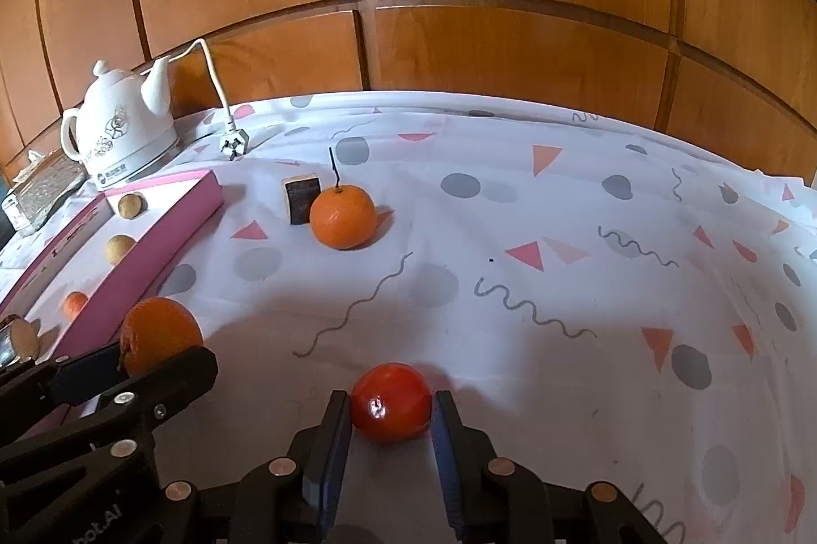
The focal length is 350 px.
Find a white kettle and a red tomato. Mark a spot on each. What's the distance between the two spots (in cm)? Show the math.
White kettle: at (122, 128), depth ≈ 29.9 cm
Red tomato: at (392, 398), depth ≈ 11.6 cm
Difference in the image plane ≈ 42.7 cm
Depth difference = 29.9 - 11.6 = 18.3 cm
Total distance = sqrt(difference in the image plane^2 + depth difference^2) = sqrt(42.7^2 + 18.3^2) = 46.5 cm
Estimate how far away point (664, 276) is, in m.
0.178
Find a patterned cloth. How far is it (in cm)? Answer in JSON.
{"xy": [625, 304], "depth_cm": 16.6}
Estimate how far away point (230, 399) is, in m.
0.138
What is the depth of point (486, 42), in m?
0.304
